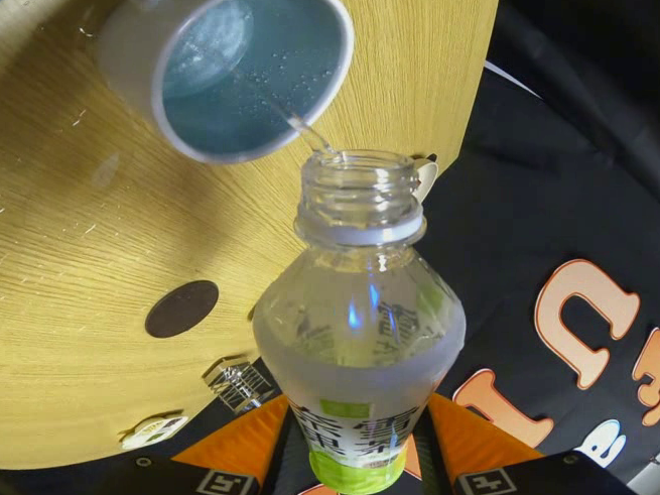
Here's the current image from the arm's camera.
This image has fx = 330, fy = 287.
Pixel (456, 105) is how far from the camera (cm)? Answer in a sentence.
The camera is separated from pixel (456, 105) by 55 centimeters.
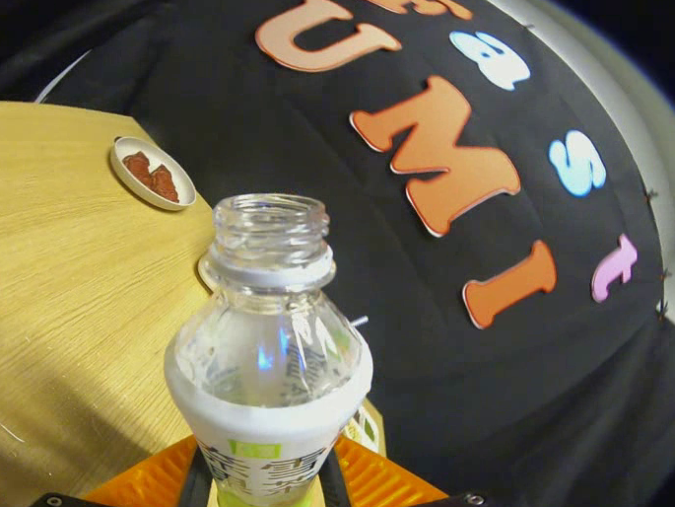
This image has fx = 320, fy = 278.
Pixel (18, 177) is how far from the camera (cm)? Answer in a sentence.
The camera is separated from pixel (18, 177) by 26 centimeters.
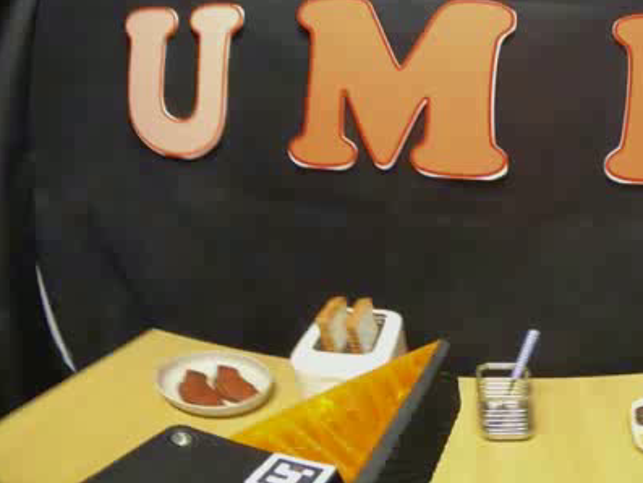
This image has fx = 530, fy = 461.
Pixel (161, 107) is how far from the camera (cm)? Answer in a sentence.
The camera is separated from pixel (161, 107) by 102 centimeters.
